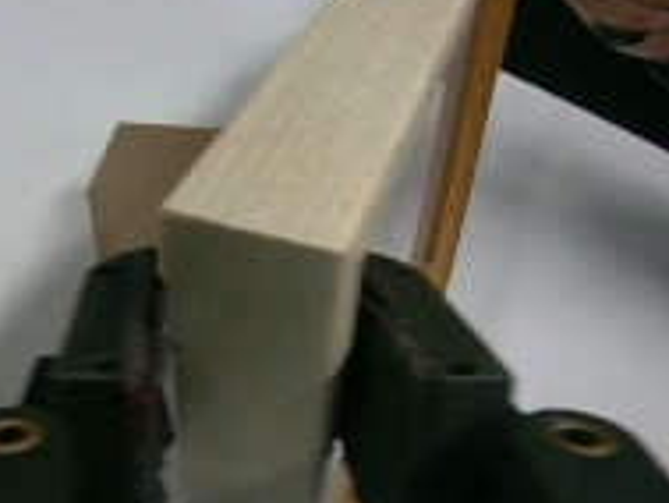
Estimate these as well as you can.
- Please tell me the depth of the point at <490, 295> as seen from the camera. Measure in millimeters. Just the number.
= 398
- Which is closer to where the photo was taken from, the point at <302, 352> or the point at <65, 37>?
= point at <302, 352>
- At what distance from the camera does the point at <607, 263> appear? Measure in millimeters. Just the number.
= 454
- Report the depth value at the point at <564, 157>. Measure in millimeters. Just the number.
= 518
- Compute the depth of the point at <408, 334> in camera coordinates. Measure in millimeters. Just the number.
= 86
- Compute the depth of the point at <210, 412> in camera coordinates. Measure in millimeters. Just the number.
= 92
